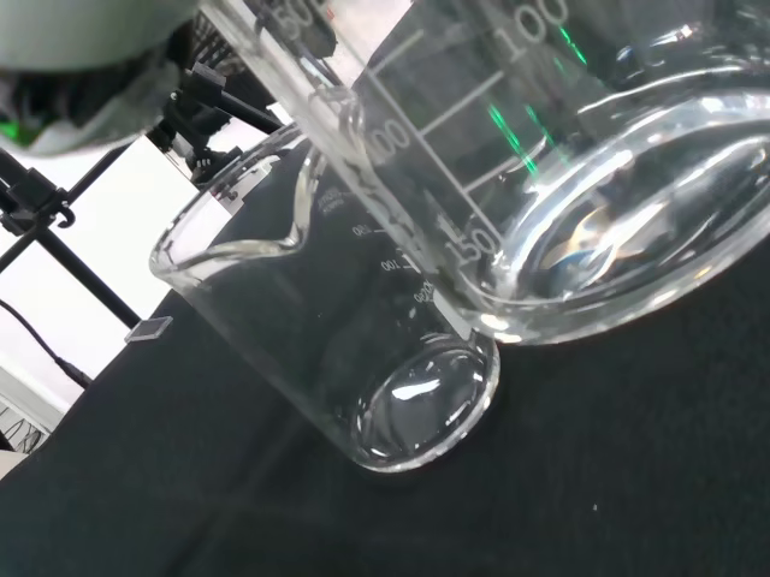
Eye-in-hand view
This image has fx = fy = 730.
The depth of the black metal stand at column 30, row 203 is 67.8cm.
